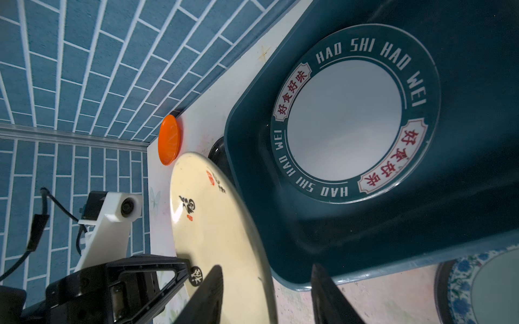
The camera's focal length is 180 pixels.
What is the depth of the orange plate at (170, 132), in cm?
54.0
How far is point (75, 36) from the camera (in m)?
0.328
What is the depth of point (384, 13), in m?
0.216
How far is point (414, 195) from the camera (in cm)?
19.1
